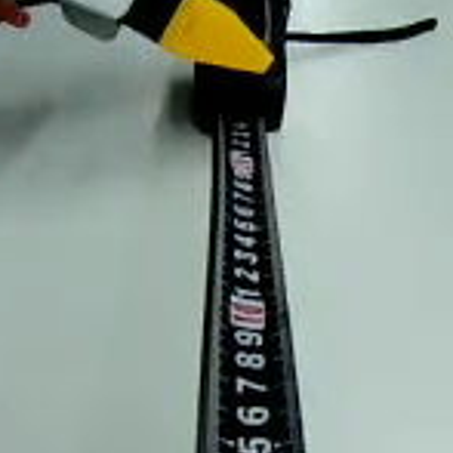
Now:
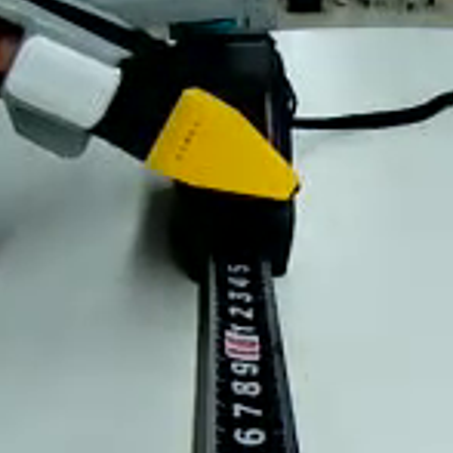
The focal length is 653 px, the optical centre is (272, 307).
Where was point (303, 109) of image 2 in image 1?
[300, 21]
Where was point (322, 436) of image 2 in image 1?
[299, 221]
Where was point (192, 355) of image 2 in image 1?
[204, 179]
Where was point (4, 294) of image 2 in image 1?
[55, 150]
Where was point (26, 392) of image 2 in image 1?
[74, 204]
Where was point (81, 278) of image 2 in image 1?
[118, 138]
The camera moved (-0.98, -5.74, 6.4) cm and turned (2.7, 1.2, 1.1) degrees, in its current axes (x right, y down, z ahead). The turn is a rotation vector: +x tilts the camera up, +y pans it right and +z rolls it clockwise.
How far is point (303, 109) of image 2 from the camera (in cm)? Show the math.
Same point in image 1: (300, 21)
Lens distortion: too large to triangulate
Estimated depth ≈ 39.4 cm
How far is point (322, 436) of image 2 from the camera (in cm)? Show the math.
Same point in image 1: (299, 221)
Lens distortion: small
Without the rotation = (299, 221) rotated by (-2.7, -1.2, -1.1) degrees = (284, 252)
Shift in y = 252 - 436 = -184 px
Pixels from centre = 252 - 307 = -55 px
Depth = (focal length × move down - pixels from centre × move ahead) / shift = (653 × (-5.74) - (-55) × 6.4) / (-184) = (-3748.22 - (-352)) / (-184) = -3396.22 / (-184) = 18.5 cm
